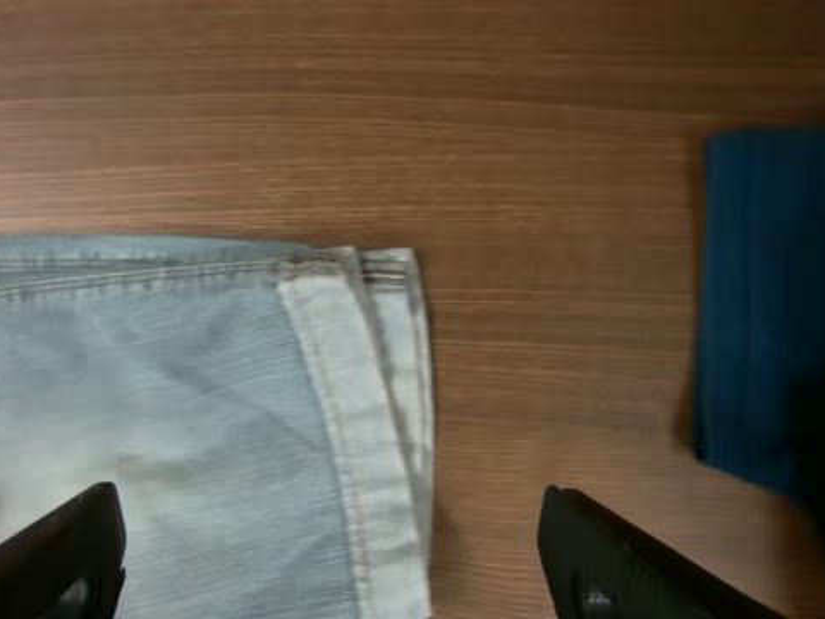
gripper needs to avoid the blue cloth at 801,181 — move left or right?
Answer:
left
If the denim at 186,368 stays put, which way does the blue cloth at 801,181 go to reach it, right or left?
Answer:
left
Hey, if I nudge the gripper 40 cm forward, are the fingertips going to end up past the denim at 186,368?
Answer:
yes
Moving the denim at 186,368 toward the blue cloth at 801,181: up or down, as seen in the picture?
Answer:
up
